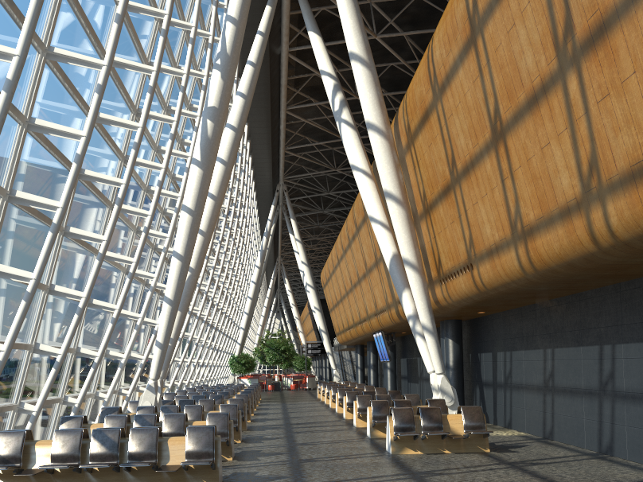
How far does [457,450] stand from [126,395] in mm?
11115

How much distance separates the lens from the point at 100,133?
1430cm

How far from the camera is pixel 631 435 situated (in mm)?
11551

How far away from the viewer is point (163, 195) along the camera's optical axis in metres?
18.8

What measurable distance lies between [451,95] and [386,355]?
56.3 ft

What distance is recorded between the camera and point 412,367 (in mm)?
30235

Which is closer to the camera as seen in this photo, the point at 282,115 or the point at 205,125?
the point at 205,125

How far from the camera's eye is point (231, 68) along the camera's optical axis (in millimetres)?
17151

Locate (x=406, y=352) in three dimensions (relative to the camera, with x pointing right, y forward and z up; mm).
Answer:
(3873, 31737, -5092)

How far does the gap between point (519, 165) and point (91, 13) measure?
25.2 ft

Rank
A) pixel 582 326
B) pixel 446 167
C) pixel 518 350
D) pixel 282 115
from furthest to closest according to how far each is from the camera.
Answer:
pixel 282 115, pixel 518 350, pixel 446 167, pixel 582 326

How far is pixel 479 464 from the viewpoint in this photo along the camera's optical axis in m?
11.4

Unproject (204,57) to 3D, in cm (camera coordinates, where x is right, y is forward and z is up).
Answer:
(-373, 2323, 580)

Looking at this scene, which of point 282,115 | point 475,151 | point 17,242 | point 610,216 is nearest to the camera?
point 610,216

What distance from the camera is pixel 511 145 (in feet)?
36.6

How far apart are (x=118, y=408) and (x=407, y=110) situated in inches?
372

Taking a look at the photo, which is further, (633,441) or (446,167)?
(446,167)

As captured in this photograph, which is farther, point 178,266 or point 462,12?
point 178,266

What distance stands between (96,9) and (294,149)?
37613mm

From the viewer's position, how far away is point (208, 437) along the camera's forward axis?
9819 mm

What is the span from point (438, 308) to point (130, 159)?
354 inches

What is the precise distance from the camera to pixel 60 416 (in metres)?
15.4

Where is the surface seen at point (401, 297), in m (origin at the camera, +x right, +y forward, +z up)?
(2.22, 19.51, -1.59)
